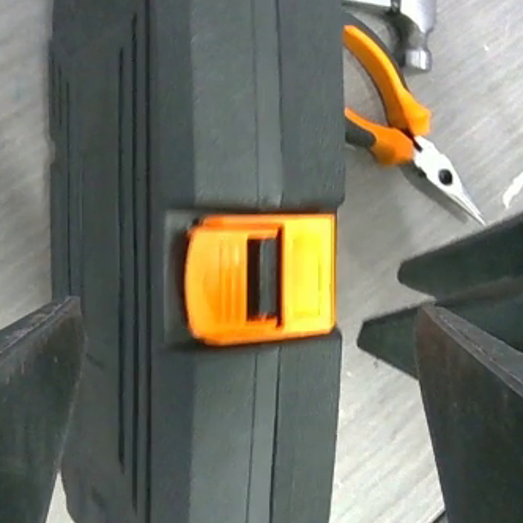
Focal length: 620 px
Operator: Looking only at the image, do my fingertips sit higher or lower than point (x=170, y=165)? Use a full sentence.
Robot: In the image, the fingertips appear lower than point (x=170, y=165).
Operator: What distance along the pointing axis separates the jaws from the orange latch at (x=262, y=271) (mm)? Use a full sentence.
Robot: Projected onto the approach axis, the distance from the fingertips to the orange latch at (x=262, y=271) comes to 29mm.
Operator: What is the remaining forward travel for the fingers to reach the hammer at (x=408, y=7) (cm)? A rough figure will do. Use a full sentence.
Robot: Along the tool axis, the hammer at (x=408, y=7) sits beyond the tool tip by 24cm.
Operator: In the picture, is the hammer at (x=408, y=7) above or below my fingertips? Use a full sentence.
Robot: The hammer at (x=408, y=7) appears above the fingertips in the picture.
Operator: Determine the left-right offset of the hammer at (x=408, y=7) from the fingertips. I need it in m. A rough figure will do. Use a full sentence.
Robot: Centering the tool tip on the hammer at (x=408, y=7) calls for a sideways translation of 0.09m right.
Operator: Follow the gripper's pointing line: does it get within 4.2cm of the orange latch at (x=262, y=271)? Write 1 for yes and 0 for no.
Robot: 1
